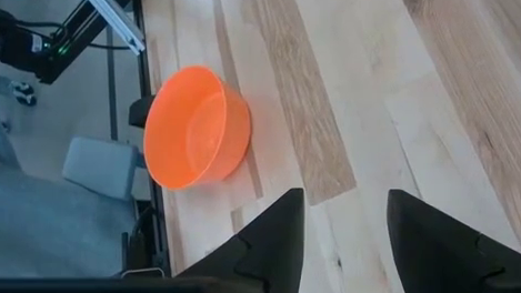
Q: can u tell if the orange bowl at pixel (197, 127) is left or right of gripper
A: Left
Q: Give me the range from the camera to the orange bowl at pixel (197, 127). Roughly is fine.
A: 16 in
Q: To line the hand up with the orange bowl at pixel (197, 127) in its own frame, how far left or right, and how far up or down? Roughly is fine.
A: 5 in left, then 3 in down
